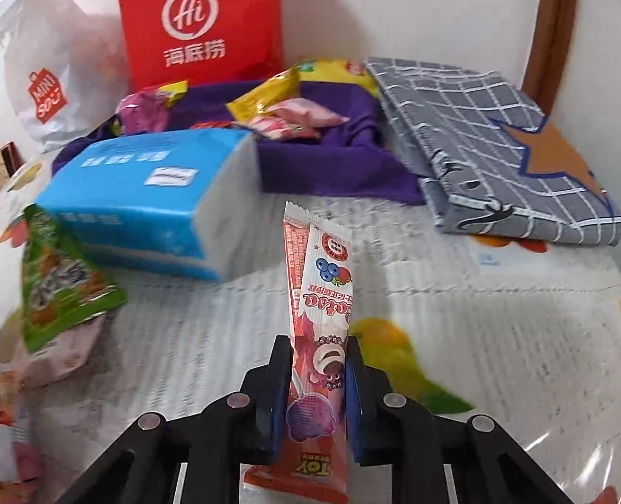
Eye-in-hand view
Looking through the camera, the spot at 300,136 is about 245 mm away.
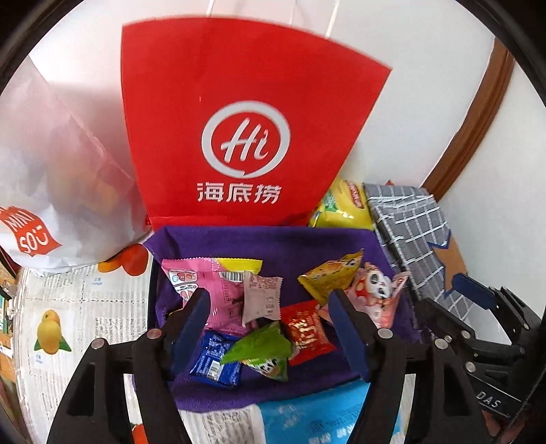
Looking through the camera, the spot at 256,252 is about 283 mm away.
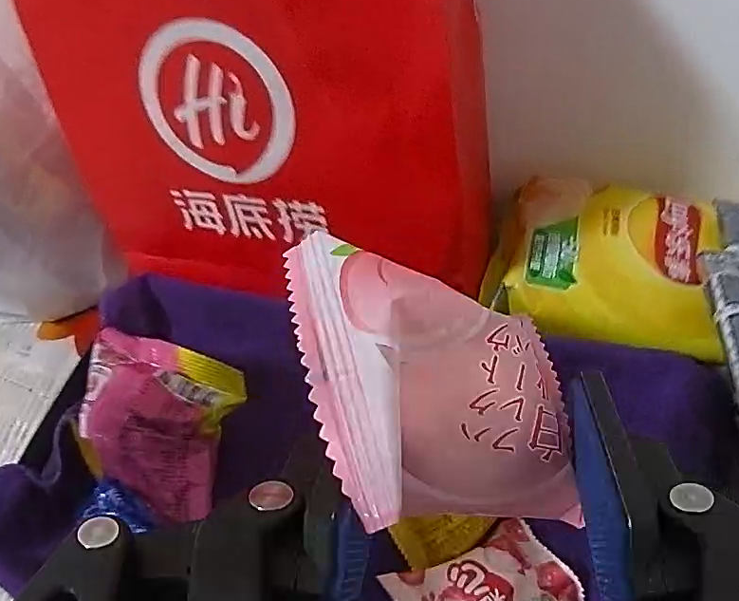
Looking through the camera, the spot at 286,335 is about 328 mm away.
